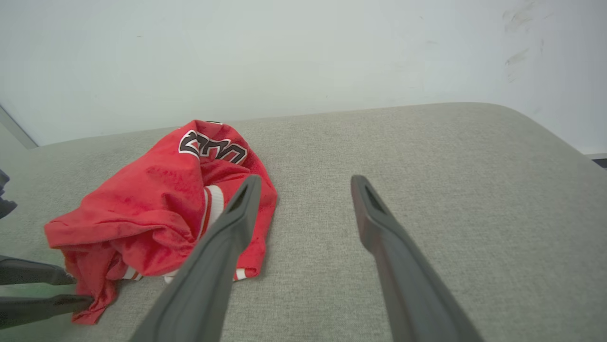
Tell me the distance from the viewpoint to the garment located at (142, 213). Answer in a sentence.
The distance between the lens and the garment located at (142, 213) is 16.1 cm.
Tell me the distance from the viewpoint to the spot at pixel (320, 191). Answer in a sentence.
The distance between the lens and the spot at pixel (320, 191) is 25.7 cm.
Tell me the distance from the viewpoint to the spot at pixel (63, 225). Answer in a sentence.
The distance between the lens and the spot at pixel (63, 225) is 15.0 cm.
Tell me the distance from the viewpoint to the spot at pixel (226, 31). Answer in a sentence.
The distance between the lens and the spot at pixel (226, 31) is 49.7 cm.
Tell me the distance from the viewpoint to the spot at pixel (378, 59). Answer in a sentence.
The distance between the lens and the spot at pixel (378, 59) is 51.9 cm.
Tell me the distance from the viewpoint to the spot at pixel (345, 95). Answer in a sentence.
The distance between the lens and the spot at pixel (345, 95) is 57.1 cm.
